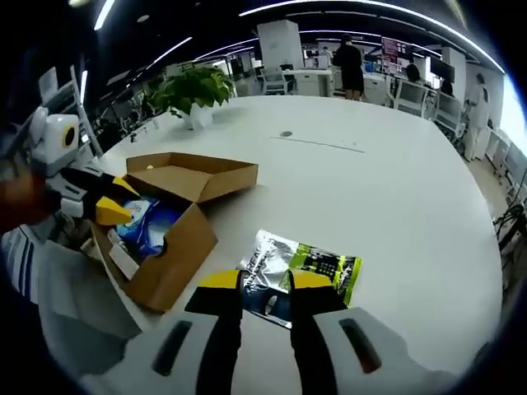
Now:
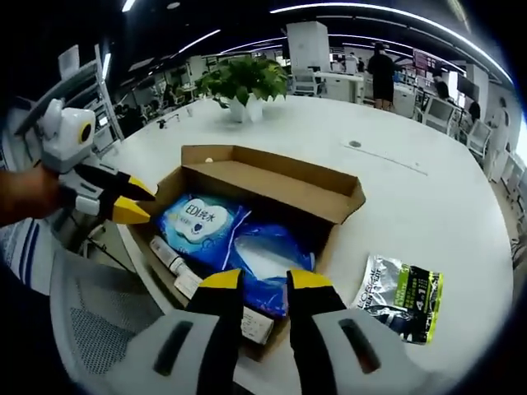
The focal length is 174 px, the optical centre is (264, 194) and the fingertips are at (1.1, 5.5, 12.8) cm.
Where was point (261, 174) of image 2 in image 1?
[182, 174]
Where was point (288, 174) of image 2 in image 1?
[204, 170]
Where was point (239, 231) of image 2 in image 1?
[149, 217]
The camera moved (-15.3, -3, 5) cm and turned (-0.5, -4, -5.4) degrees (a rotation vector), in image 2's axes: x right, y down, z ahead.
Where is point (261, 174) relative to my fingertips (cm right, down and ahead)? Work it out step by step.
Same point in image 1: (182, 174)
Lens distortion: too large to triangulate
Depth by eye ≈ 33.4 cm
Right of the camera = (x - centre x) * depth / focal length = (261 - 264) * 33.4 / 174 = -0.6 cm
Down from the camera = (y - centre y) * depth / focal length = (174 - 194) * 33.4 / 174 = -3.8 cm
From the fingertips = (right, down, depth) - fingertips = (-0.6, -3.8, 33.4) - (1.1, 5.5, 12.8) = (-1.7, -9.3, 20.6) cm
Would the fingertips close on that exact spot? no
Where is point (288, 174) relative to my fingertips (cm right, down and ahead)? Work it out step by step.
Same point in image 1: (204, 170)
Lens distortion: small
Without the rotation = (204, 170) rotated by (0.5, 4, 5.4) degrees = (220, 164)
Disparity in x = 220 - 288 = -68 px
Pixels from centre = 220 - 264 = -44 px
Depth = (focal length * move right - pixels from centre * move ahead) / disparity = (174 * (-15.3) - (-44) * 5) / (-68) = (-2662.2 - (-220)) / (-68) = -2442.2 / (-68) = 35.9 cm
Right of the camera ≈ 5.1 cm
Down from the camera ≈ -4.3 cm
From the fingertips = (right, down, depth) - fingertips = (5.1, -4.3, 35.9) - (1.1, 5.5, 12.8) = (4.0, -9.8, 23.1) cm
Would the fingertips close on that exact spot? no
